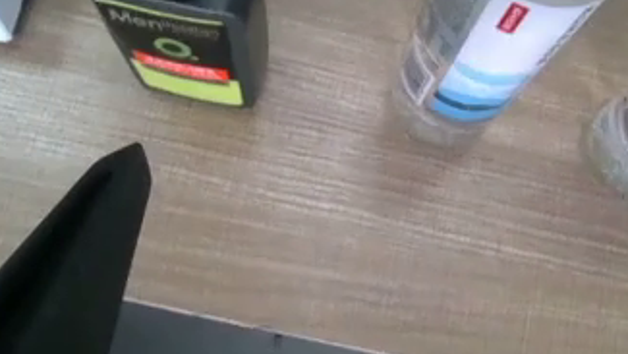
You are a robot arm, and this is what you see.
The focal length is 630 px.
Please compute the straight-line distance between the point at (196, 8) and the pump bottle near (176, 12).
0.8 cm.
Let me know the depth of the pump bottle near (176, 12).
24.2 cm.
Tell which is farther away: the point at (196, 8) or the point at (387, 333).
The point at (387, 333).
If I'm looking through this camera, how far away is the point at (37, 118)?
32.9 cm.
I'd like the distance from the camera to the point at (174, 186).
32.6 cm.
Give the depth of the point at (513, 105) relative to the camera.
34.6 cm.
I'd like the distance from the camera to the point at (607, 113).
32.1 cm.
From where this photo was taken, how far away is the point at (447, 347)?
31.2 cm.
